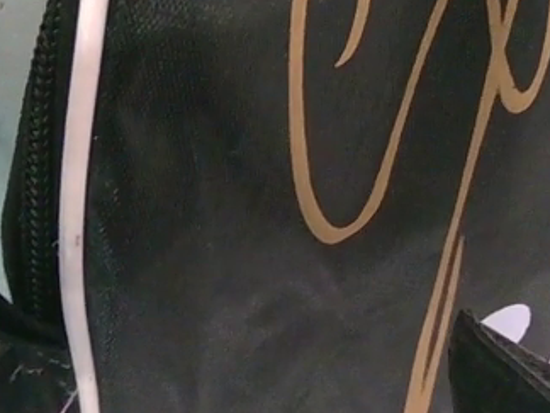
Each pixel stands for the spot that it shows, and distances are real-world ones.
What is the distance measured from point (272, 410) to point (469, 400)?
0.050m

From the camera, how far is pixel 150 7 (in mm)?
101

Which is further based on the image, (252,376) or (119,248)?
(252,376)

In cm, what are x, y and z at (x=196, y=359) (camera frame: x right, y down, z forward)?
(-1.5, 3.0, 14.1)

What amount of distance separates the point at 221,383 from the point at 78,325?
4.3 centimetres

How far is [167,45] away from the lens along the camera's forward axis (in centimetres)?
10.6

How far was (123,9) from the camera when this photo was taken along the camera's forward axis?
99mm

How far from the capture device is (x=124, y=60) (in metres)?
0.103

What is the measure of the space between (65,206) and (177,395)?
5.3cm

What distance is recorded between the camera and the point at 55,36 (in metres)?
0.098

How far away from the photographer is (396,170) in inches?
5.76

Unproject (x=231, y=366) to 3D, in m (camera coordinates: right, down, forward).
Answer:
(-0.009, 0.033, 0.149)

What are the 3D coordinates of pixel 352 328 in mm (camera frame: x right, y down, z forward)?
(17, 28, 164)

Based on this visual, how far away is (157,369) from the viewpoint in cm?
13.5

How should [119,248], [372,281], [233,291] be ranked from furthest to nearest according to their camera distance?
[372,281] > [233,291] > [119,248]

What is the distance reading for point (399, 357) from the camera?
179 mm

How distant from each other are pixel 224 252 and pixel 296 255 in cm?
1.7

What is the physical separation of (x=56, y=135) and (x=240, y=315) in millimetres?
57

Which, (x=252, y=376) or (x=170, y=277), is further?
(x=252, y=376)

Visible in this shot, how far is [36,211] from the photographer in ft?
0.356

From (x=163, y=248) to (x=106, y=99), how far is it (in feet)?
0.099

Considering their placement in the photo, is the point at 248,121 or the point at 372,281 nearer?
the point at 248,121

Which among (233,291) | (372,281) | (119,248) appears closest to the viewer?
(119,248)
